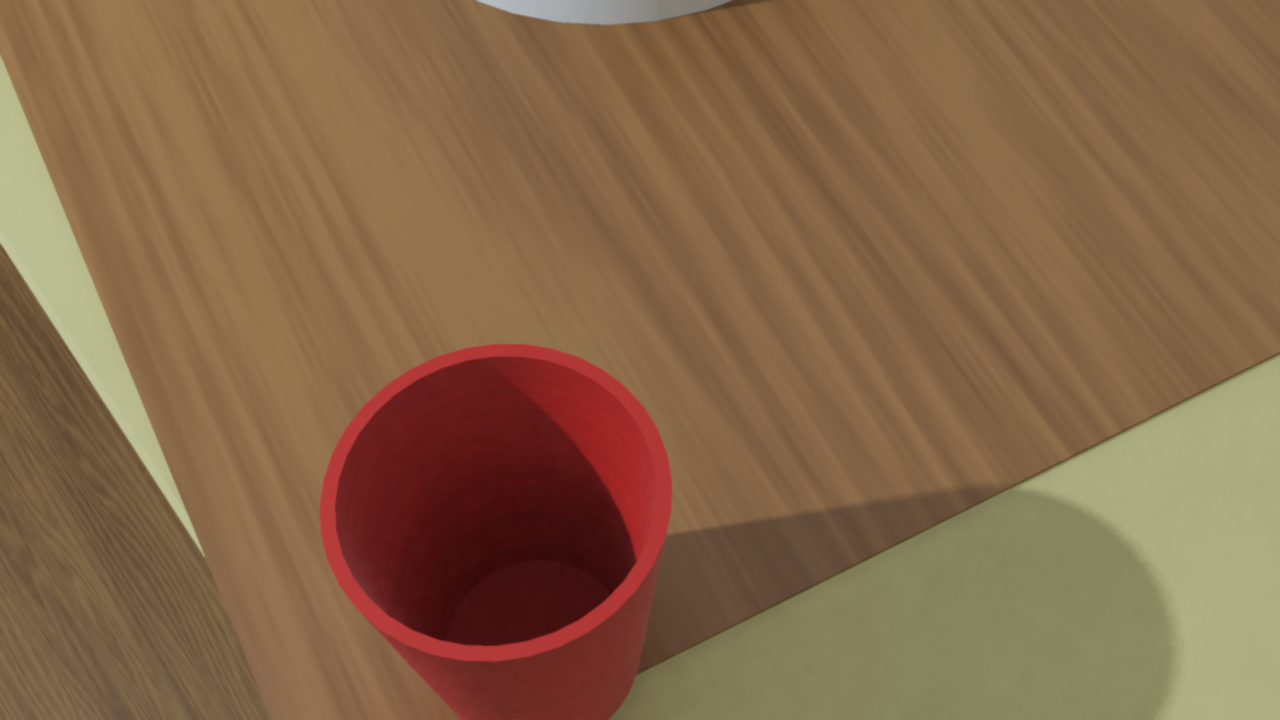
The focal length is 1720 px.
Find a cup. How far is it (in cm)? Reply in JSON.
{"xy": [504, 529], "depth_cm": 39.8}
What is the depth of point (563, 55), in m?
0.497
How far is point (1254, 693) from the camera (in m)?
0.390
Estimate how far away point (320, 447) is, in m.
0.434
